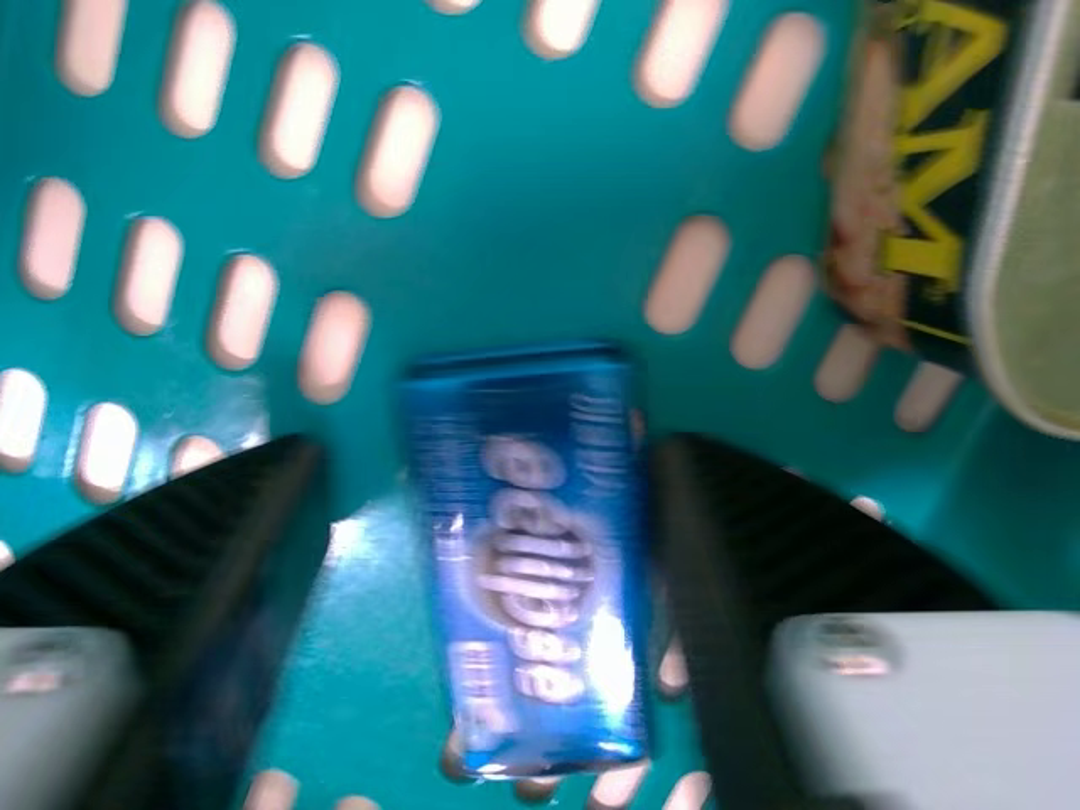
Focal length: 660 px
Q: Planning a pinch grasp: is the blue box narrower than the 2 inches finger gap?
A: Yes
Q: What is the length of the blue box at its widest or tallest, whichever is longer? Round it. Reply in plain English.
A: I'd put the blue box at 3 inches.
